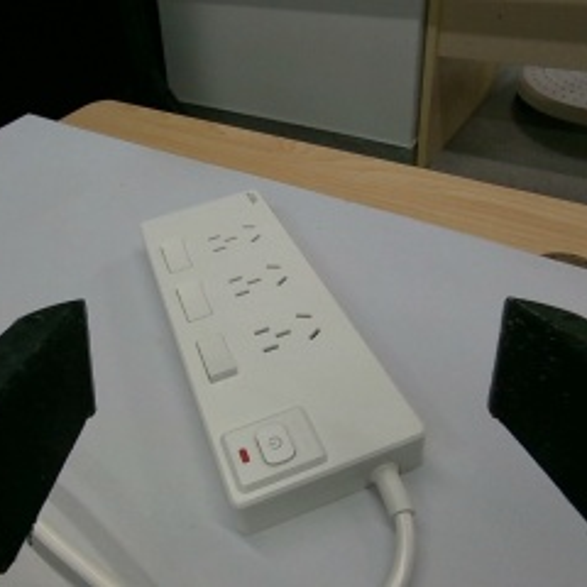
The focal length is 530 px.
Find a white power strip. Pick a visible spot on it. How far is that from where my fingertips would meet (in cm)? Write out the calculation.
Where the fingertips would meet: pixel (288, 324), depth ~ 11.2 cm
White power strip: pixel (306, 412), depth ~ 23.0 cm
Forward = object depth - fingertip depth = 23.0 - 11.2 = 11.8 cm
Right of the fingertips ~ 1.7 cm
Down from the fingertips ~ 4.5 cm
Distance = sqrt(forward**2 + right**2 + down**2) = sqrt(11.8**2 + 1.7**2 + 4.5**2) = 12.7 cm
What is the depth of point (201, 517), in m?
0.23
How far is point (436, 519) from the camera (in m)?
0.21
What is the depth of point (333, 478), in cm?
21.3
